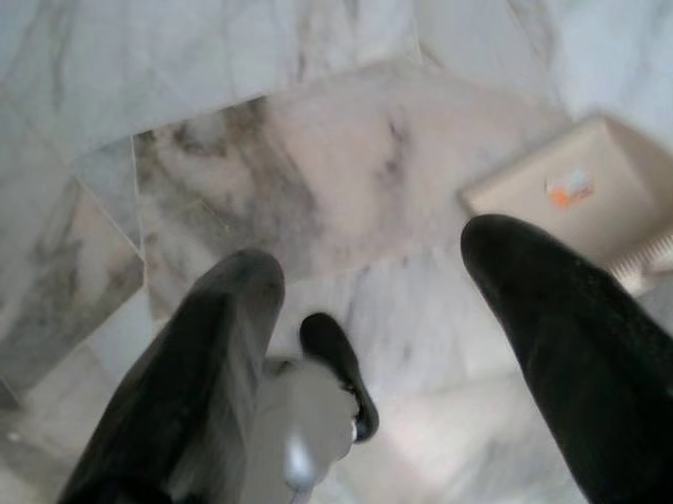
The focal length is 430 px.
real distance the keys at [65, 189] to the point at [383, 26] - not in the image
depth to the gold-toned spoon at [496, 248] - no gold-toned spoon visible
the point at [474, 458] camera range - 0.61 meters
